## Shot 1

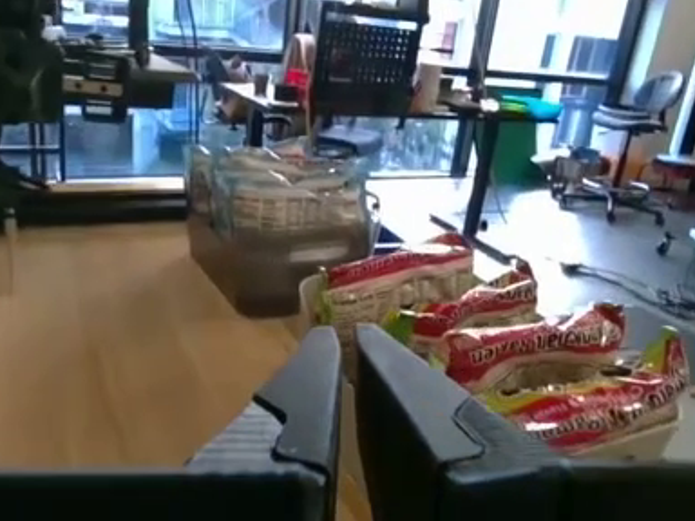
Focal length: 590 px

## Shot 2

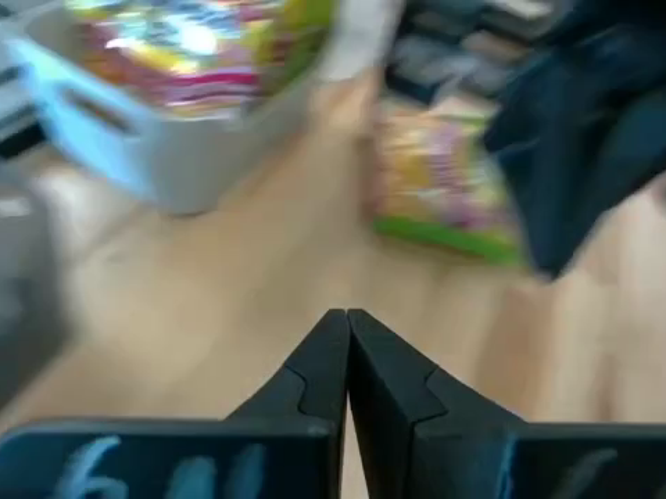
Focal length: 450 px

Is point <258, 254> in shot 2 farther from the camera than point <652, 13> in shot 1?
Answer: No
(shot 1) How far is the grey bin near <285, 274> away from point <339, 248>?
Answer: 5.0 centimetres
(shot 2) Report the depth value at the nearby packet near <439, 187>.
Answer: 32.2 centimetres
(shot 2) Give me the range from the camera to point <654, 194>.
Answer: 43.4 centimetres
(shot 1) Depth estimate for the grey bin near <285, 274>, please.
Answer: 49.2 centimetres
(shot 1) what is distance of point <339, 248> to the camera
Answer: 49.5 centimetres
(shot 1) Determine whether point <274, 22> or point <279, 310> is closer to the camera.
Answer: Point <279, 310>
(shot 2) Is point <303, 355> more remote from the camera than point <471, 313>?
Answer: No
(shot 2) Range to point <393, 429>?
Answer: 6.8 centimetres
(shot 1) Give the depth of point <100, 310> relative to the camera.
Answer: 48.1 centimetres
